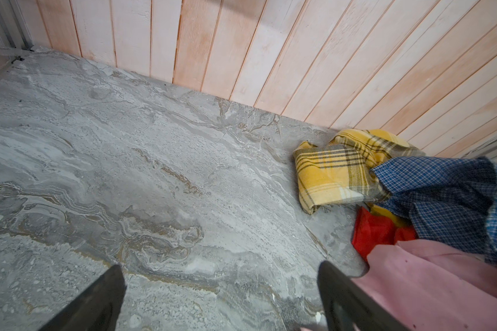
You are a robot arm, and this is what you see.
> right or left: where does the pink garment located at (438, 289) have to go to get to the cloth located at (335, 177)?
left
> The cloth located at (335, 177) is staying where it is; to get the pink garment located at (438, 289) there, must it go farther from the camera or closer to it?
farther
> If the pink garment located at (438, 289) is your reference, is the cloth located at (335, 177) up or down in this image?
up
